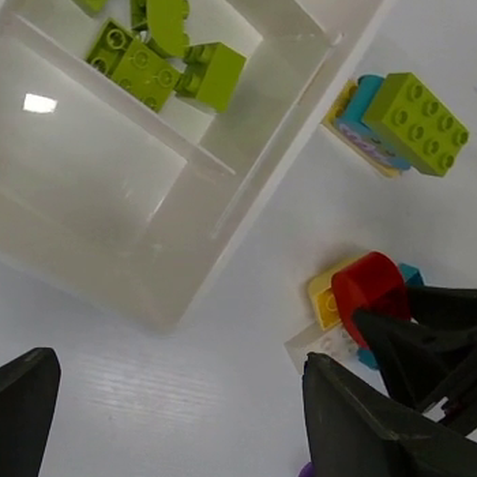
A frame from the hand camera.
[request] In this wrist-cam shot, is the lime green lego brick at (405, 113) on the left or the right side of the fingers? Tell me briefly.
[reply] Right, that's it.
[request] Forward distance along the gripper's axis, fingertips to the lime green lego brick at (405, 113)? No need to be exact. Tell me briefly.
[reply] Approximately 195 millimetres.
